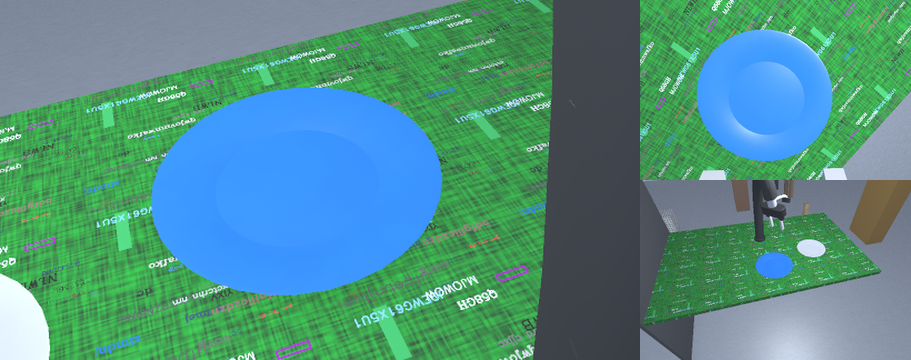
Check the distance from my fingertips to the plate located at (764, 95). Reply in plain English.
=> Straight-line range from the fingertips to the plate located at (764, 95): 29.7 cm.
